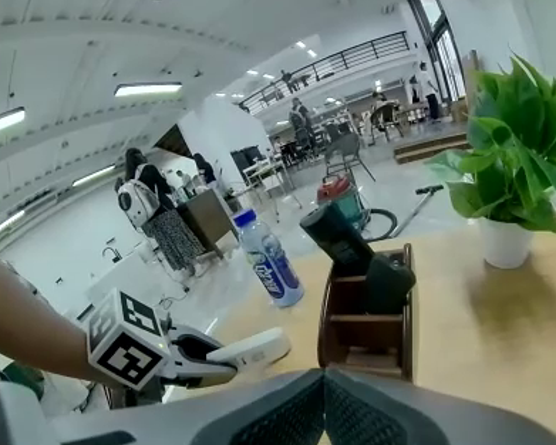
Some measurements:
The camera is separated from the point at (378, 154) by 3.659 meters.
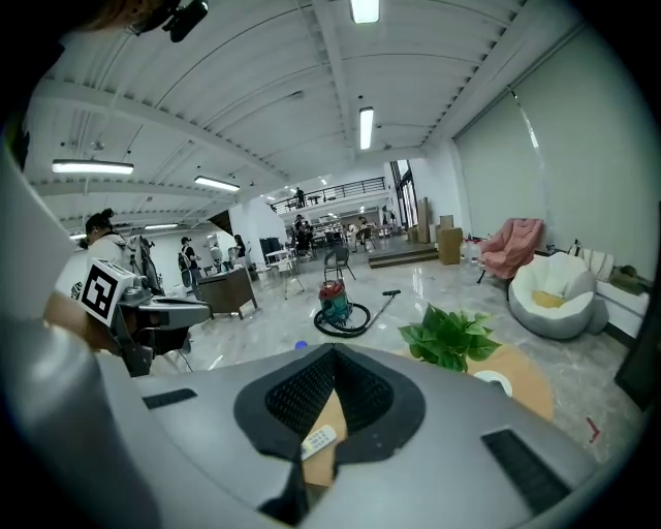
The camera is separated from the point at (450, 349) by 0.299 meters.
